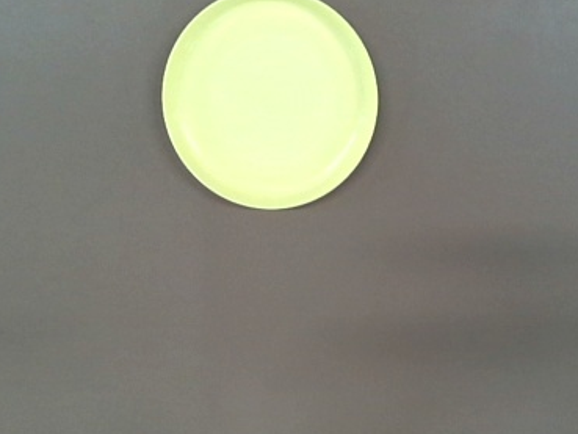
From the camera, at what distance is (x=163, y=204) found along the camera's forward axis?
1.847 ft

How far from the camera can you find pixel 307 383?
1.981 feet

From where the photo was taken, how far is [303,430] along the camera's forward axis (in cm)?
61.5

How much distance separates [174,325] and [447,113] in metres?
0.32

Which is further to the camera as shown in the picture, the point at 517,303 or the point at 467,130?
the point at 517,303

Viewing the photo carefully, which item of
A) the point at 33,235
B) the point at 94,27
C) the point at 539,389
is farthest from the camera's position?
the point at 539,389

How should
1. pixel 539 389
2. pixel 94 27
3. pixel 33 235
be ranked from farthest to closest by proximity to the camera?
pixel 539 389 > pixel 33 235 > pixel 94 27

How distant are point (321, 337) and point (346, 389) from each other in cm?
6.4

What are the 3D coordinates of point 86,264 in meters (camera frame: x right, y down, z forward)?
(-0.189, 0.044, 0.573)

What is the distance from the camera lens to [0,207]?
0.56 meters

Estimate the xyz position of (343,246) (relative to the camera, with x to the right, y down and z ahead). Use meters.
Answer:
(0.052, 0.029, 0.575)

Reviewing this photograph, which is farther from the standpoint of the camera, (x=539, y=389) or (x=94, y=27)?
(x=539, y=389)

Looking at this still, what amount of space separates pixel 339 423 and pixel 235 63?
36.8 centimetres

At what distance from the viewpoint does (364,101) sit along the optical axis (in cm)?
53.9

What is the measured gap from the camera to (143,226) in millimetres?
567

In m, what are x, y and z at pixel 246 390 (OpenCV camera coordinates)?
(-0.043, 0.176, 0.604)

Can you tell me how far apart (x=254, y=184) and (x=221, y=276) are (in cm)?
9.5

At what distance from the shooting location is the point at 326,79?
0.54 meters

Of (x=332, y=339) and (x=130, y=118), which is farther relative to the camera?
(x=332, y=339)

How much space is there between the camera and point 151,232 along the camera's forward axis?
22.37 inches

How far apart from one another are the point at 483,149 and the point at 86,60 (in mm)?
359

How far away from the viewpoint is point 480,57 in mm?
542

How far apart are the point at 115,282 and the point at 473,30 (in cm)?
39.8
